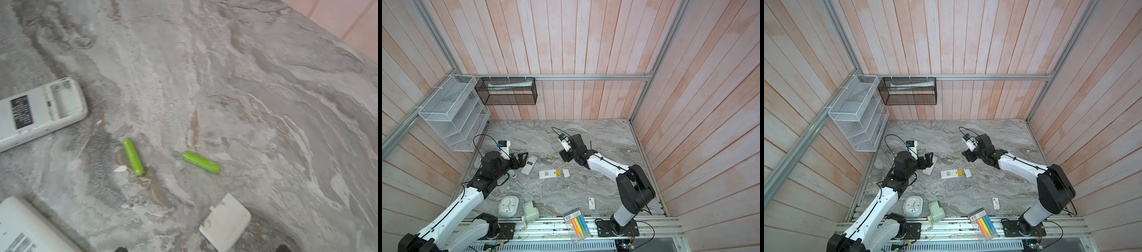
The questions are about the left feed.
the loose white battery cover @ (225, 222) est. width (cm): 4.8
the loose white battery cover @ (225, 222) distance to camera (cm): 21.6
